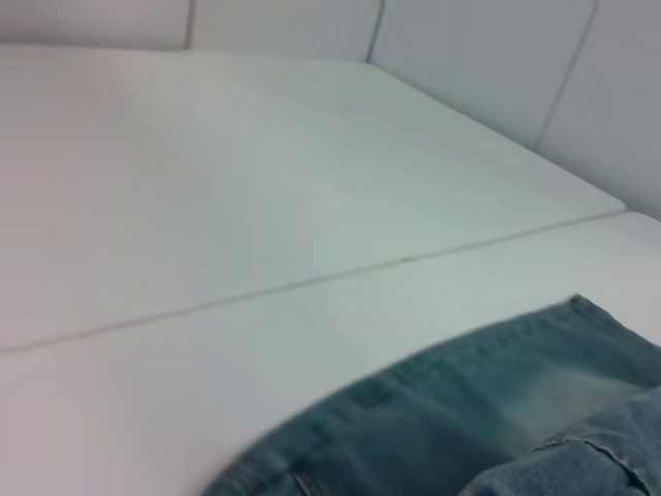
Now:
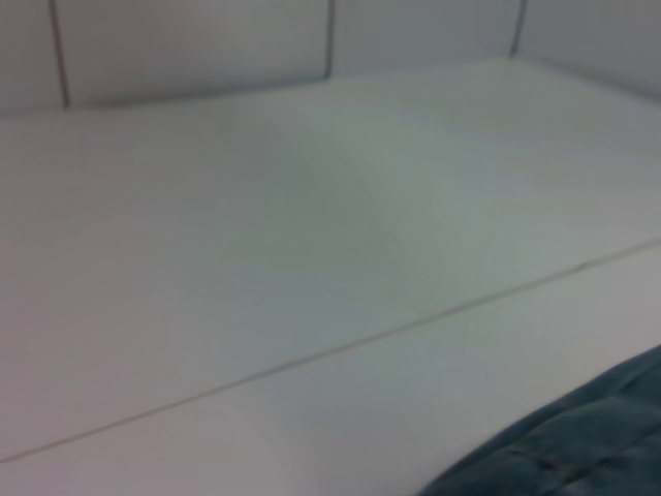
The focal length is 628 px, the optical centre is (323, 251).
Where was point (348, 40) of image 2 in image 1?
[211, 16]
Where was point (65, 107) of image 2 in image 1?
out of view
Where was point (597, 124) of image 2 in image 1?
[429, 136]
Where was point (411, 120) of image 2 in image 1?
[265, 105]
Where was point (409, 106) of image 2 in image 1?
[264, 92]
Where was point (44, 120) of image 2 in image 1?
out of view
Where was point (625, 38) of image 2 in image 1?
[463, 64]
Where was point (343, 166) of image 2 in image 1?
[192, 139]
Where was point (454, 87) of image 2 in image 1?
[309, 81]
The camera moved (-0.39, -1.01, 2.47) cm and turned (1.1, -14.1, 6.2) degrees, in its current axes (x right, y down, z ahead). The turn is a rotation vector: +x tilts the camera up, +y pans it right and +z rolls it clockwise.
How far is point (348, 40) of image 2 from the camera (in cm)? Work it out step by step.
Match in image 1: (211, 16)
Lens distortion: small
Without the rotation = (211, 16) rotated by (-1.1, 14.1, -6.2) degrees = (343, 39)
Shift in x = 343 − 348 = -5 px, too small to triangulate
Depth by eye ≈ 95.1 cm
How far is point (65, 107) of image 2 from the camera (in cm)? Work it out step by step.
Match in image 1: out of view, so can't triangulate
Depth by eye ≈ 79.8 cm
